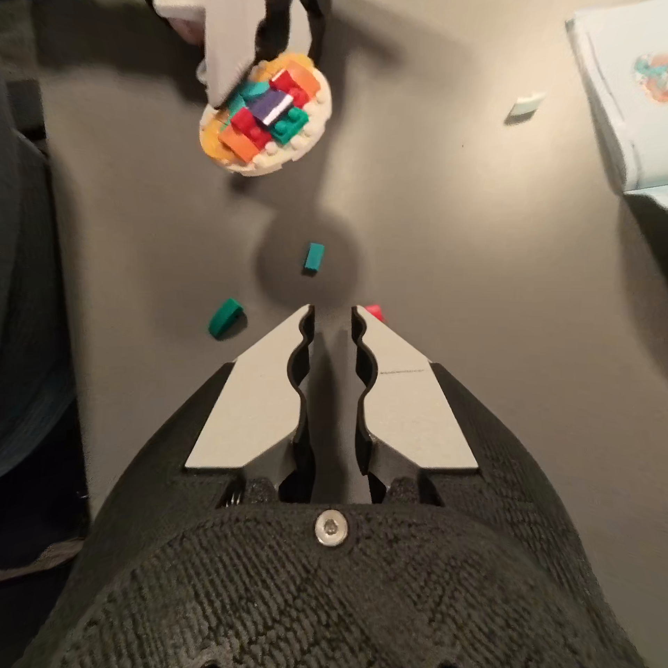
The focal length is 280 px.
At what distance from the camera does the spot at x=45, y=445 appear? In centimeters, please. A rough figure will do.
about 24 cm
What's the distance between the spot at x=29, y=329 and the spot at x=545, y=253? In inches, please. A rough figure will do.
about 13 in
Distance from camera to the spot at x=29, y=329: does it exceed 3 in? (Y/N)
Y
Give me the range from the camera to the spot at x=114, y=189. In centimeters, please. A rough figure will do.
about 19 cm
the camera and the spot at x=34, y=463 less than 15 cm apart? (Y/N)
N
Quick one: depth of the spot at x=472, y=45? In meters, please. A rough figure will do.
about 0.19 m
